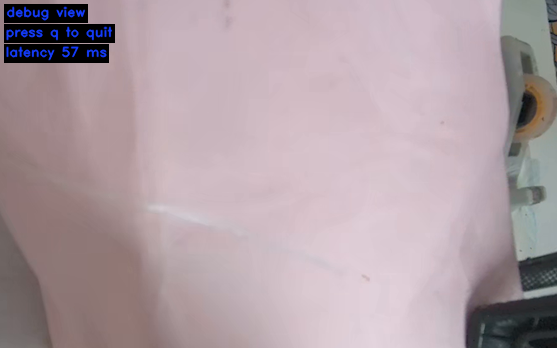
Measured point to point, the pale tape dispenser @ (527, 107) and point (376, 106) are 27 cm apart.
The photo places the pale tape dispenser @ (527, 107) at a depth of 32 cm.
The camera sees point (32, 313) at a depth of 12 cm.
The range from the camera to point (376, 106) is 10 cm.
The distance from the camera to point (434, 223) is 12 cm.
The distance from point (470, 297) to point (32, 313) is 13 cm.
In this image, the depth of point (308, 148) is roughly 9 cm.
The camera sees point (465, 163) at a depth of 11 cm.
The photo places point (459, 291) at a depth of 13 cm.
